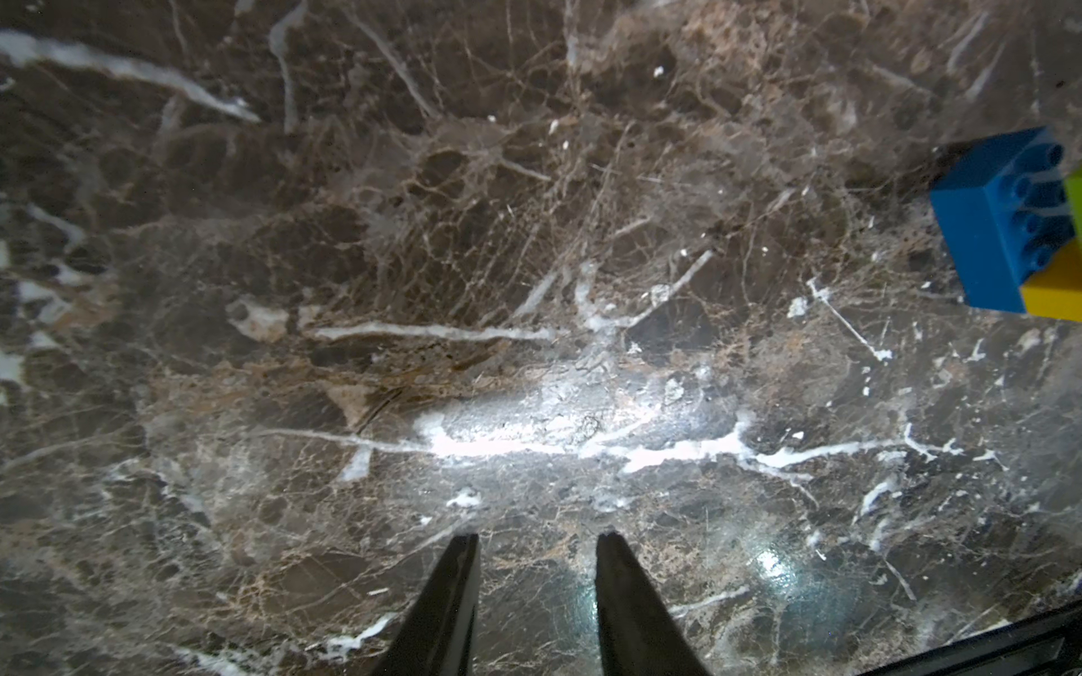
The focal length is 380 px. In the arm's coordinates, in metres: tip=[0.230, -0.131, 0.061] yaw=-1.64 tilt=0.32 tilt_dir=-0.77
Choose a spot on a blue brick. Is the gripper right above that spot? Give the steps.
Blue brick: at (986, 231)
Spot straight below the gripper: (507, 445)
Offset right in the image ≈ 0.193 m
Offset up in the image ≈ 0.076 m
Image right, in the arm's axes = (cos(yaw), sin(yaw)) = (cos(-1.64), sin(-1.64)) = (-0.069, -0.998)
Image up, in the arm's axes = (-sin(yaw), cos(yaw)) = (0.998, -0.069)
Move = offset right × image right + offset up × image up = 0.193 × (-0.069, -0.998) + 0.076 × (0.998, -0.069) = (0.063, -0.198) m
New position = tip + move = (0.230, -0.131) + (0.063, -0.198) = (0.293, -0.329) m
Length of the move = √(0.063² + (-0.198)²) = 0.208 m
Lined up (within 0.02 m)? 0.208 ≥ 0.02, so no
